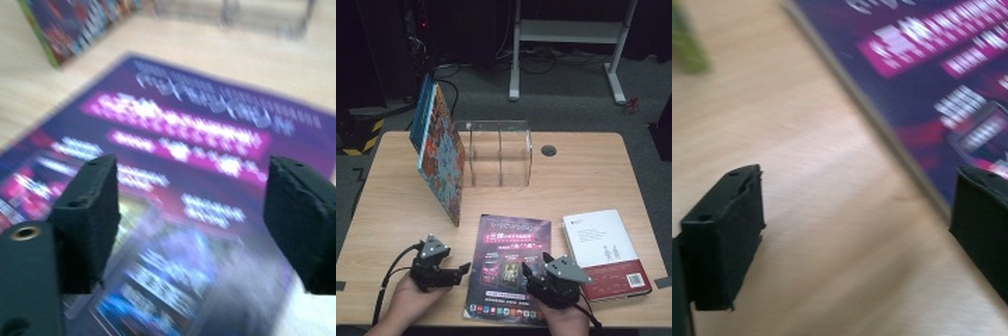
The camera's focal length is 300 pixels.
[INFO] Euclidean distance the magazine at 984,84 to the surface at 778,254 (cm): 13.2
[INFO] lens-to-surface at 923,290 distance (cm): 10.8
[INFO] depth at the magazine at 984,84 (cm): 15.9
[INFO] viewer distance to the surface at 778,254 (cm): 10.6
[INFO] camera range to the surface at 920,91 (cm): 14.8
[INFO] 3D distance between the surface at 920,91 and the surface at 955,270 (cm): 8.3
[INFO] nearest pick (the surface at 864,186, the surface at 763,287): surface at 763,287
